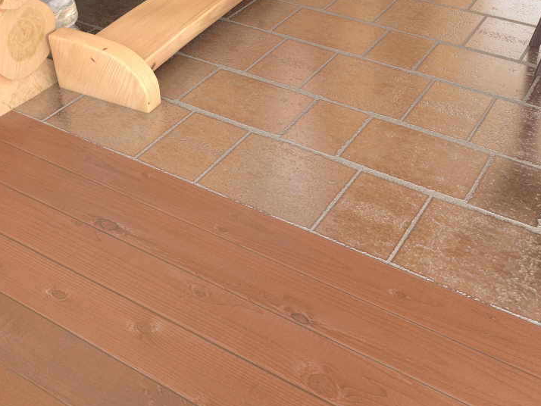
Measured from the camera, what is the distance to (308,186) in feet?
8.51

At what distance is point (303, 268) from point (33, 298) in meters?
0.88

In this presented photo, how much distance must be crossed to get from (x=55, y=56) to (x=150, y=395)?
177 cm

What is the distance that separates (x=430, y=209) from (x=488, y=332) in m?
0.57

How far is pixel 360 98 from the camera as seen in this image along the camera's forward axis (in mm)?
3078

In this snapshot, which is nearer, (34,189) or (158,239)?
(158,239)

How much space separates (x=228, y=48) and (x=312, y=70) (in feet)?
1.57

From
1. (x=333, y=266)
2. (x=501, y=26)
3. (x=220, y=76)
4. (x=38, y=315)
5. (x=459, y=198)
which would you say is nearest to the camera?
(x=38, y=315)

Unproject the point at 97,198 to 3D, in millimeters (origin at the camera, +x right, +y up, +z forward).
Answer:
(-654, 19, 2546)

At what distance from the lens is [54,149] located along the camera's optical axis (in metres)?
2.78

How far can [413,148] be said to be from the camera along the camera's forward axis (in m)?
2.78

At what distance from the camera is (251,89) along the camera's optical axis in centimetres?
313

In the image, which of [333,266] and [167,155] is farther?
[167,155]

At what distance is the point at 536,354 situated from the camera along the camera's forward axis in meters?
2.00

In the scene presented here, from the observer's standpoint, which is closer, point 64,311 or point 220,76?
point 64,311

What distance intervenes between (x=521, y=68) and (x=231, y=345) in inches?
84.4

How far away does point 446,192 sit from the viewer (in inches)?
101

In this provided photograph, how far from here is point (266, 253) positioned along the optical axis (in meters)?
2.32

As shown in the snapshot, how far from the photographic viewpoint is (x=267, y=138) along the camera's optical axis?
2.84 metres

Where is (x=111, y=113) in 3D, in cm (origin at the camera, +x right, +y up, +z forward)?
(-71, 40, 298)

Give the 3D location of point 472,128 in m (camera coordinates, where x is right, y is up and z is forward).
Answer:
(0.87, 0.32, 2.89)

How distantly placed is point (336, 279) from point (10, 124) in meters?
1.62

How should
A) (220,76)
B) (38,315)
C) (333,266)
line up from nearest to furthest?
(38,315)
(333,266)
(220,76)
